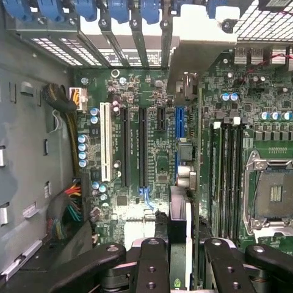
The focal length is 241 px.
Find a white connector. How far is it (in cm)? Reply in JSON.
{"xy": [105, 147], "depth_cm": 26.2}
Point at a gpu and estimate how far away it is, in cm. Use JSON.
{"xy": [179, 220], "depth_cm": 12.2}
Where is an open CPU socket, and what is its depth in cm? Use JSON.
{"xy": [277, 194], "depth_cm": 28.5}
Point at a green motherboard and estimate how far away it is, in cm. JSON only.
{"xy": [158, 162], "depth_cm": 27.8}
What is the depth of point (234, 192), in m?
0.28
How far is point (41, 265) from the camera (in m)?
0.17
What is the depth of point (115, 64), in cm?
25.0
